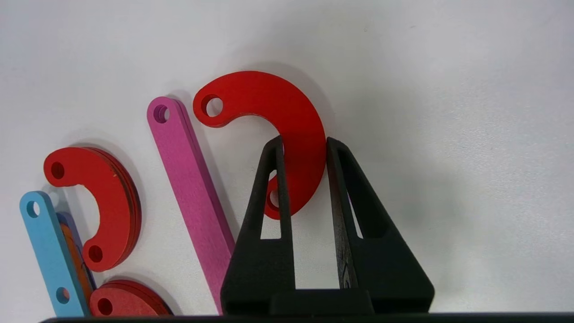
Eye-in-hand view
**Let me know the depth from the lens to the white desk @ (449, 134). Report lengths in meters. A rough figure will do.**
0.11 m

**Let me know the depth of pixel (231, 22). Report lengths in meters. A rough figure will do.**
0.14 m

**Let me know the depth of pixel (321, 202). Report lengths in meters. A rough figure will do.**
0.13 m

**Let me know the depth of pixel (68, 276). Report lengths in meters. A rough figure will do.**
0.16 m

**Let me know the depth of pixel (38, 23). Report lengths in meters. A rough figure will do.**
0.17 m

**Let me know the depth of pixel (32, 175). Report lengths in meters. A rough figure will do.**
0.17 m

